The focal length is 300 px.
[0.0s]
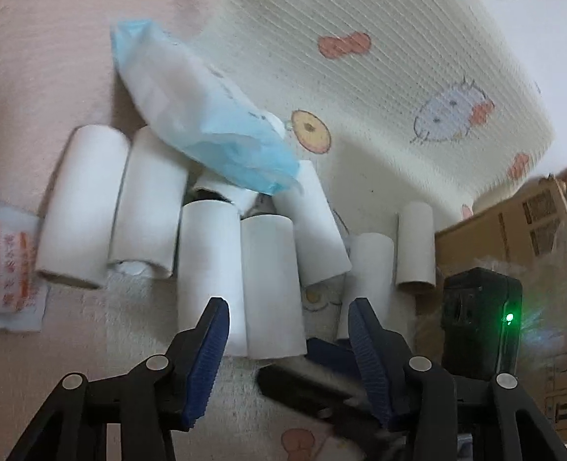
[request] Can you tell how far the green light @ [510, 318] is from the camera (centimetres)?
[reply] 12.0 centimeters
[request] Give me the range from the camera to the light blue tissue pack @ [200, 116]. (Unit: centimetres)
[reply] 13.8 centimeters
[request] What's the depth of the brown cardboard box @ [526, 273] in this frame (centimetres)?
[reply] 18.6 centimeters
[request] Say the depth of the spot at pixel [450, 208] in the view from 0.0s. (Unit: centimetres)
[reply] 40.9 centimeters
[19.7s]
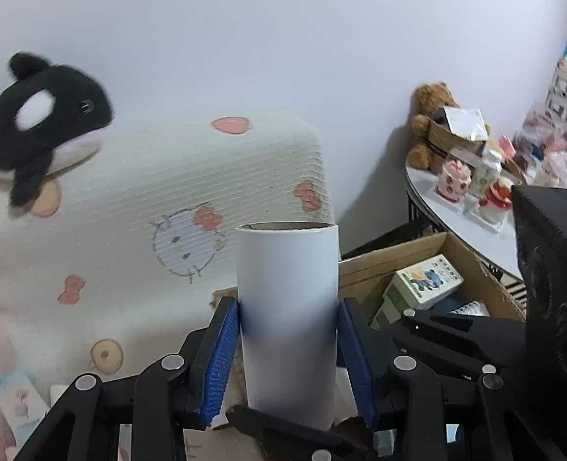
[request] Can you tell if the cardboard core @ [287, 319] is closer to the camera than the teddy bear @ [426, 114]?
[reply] yes
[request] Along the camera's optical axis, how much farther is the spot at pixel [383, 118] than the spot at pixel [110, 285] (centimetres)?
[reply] 28.5 centimeters
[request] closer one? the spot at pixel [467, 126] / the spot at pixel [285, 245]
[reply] the spot at pixel [285, 245]
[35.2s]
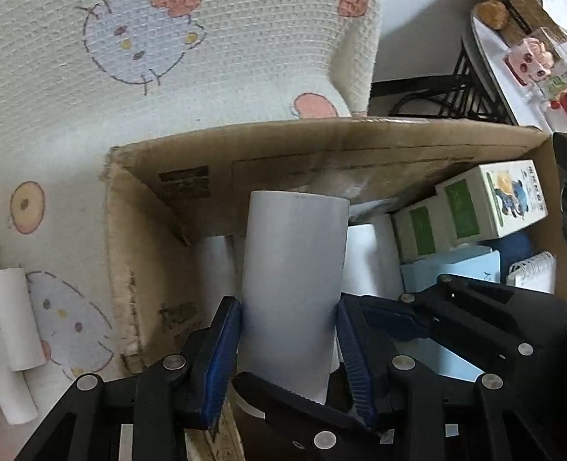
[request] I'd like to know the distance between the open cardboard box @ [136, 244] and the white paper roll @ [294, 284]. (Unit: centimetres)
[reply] 5.8 centimeters
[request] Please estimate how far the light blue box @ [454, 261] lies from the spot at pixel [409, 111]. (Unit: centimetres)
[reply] 80.0 centimeters
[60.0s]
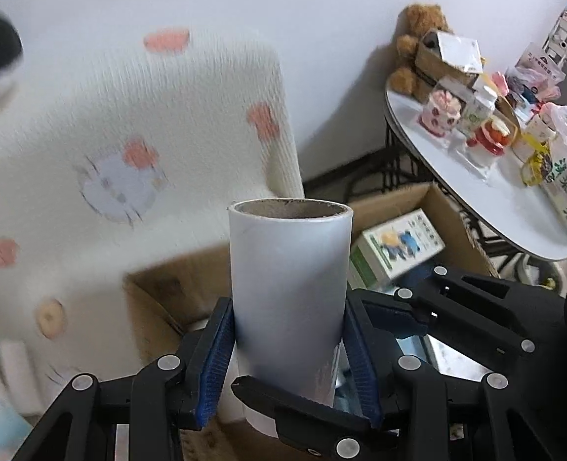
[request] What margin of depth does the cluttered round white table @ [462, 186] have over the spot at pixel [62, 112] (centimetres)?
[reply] 25.1 centimeters
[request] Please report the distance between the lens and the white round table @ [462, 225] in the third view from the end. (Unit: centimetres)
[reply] 52.8 centimeters
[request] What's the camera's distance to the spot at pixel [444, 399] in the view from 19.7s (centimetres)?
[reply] 6.0 centimeters
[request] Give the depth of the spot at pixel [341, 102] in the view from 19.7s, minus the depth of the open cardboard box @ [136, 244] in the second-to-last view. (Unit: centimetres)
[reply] 44.7 centimeters
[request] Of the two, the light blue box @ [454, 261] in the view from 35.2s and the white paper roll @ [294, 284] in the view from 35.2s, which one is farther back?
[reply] the light blue box
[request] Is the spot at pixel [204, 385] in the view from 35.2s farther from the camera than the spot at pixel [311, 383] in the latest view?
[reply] no
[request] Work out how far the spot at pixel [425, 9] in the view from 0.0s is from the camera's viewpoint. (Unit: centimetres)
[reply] 21.0 centimeters
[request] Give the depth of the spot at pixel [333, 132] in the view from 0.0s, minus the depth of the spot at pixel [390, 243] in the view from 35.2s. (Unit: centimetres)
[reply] 9.9 centimeters
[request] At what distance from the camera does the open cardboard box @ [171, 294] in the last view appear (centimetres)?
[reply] 20.3 centimeters
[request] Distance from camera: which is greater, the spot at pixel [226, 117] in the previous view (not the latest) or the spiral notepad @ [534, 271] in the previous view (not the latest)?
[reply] the spot at pixel [226, 117] in the previous view (not the latest)
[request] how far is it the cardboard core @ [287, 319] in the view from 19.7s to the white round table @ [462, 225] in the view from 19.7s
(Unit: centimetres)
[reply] 55.1 centimeters
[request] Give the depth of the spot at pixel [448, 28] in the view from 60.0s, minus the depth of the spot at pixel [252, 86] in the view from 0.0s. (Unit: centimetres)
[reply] 21.2 centimeters
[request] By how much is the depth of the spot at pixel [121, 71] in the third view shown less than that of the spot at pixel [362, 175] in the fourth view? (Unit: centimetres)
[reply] 73.6 centimeters
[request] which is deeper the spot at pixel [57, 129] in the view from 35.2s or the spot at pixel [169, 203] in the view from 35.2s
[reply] the spot at pixel [57, 129] in the view from 35.2s
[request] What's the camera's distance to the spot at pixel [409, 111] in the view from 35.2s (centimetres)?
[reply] 80.5 centimeters
